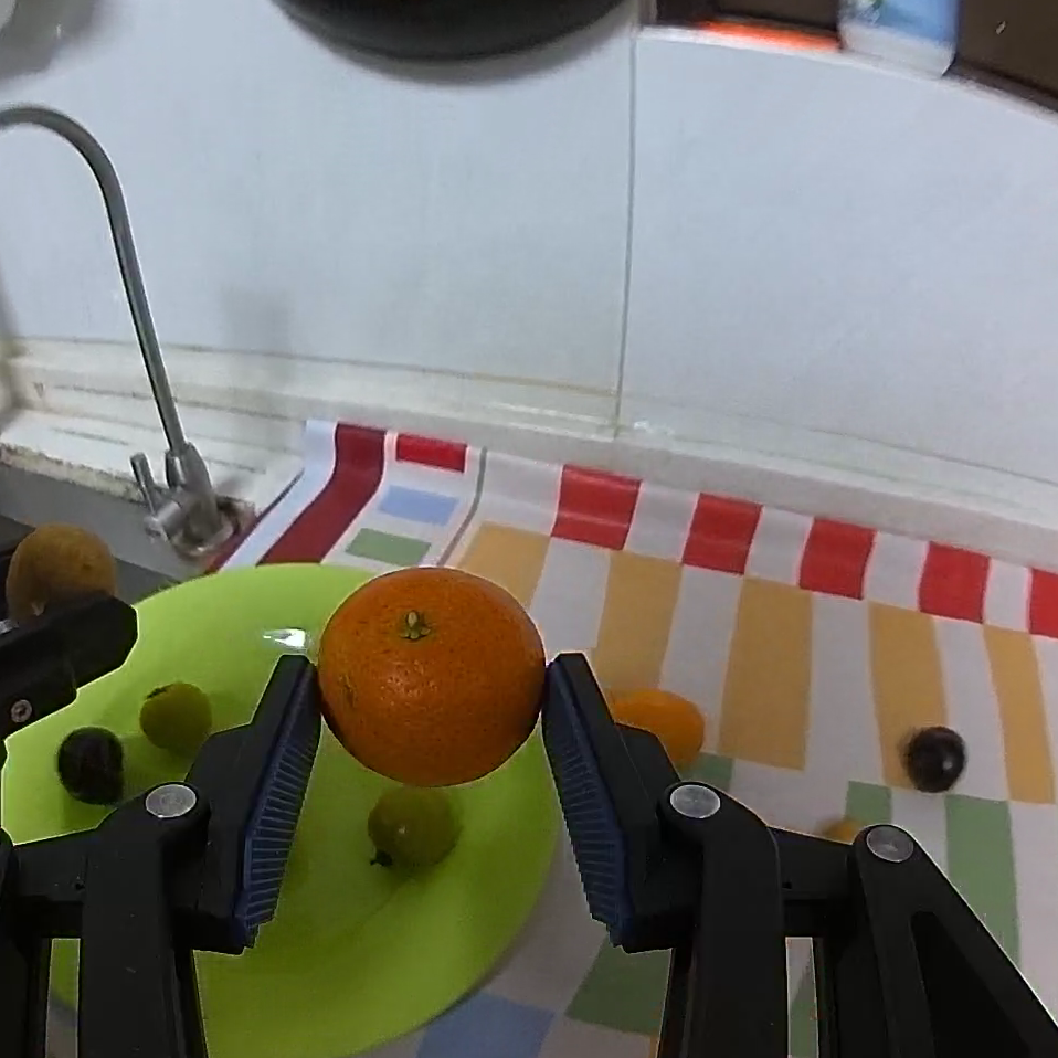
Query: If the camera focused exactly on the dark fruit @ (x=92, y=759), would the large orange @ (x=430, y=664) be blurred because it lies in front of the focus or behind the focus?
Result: in front of the focus
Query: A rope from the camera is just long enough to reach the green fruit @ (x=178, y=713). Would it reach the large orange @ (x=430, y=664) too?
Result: yes
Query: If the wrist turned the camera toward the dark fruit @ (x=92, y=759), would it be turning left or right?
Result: left
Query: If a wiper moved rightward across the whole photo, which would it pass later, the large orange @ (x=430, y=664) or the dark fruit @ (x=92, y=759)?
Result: the large orange
